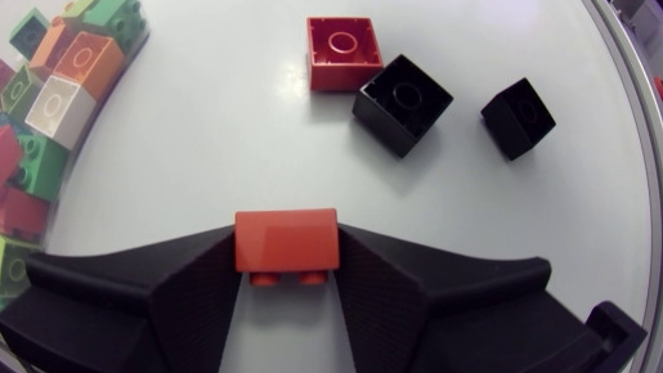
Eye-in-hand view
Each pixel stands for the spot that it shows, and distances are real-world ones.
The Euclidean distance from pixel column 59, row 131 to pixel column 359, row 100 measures 14.4 centimetres.
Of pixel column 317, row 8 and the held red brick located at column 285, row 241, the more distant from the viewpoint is pixel column 317, row 8.
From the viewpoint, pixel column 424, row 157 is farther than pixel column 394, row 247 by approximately 6.2 centimetres.
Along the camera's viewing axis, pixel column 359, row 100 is 11.8 centimetres out.
